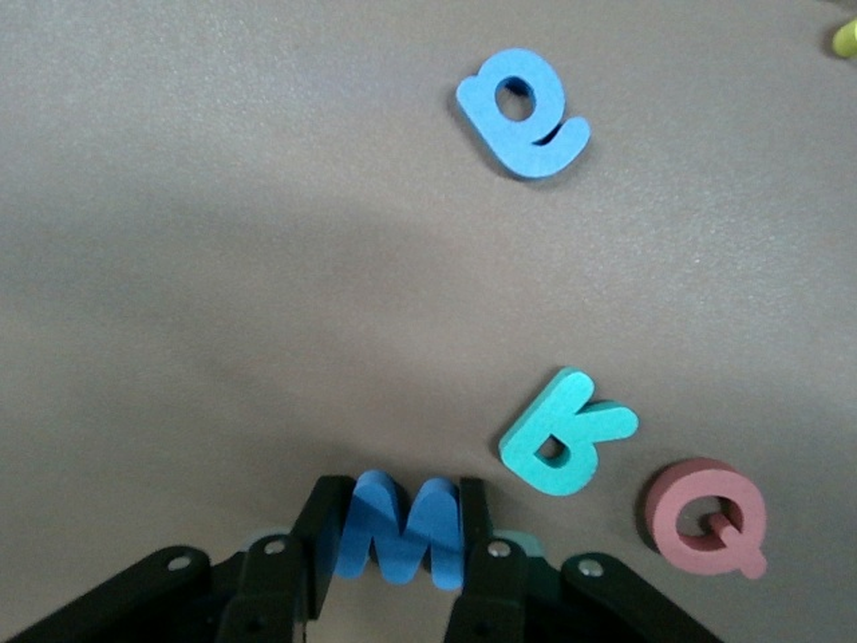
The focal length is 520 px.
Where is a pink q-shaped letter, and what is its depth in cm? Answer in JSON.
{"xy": [733, 548], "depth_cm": 14.6}
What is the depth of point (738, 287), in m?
0.143
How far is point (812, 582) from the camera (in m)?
0.155
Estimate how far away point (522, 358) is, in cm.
14.7
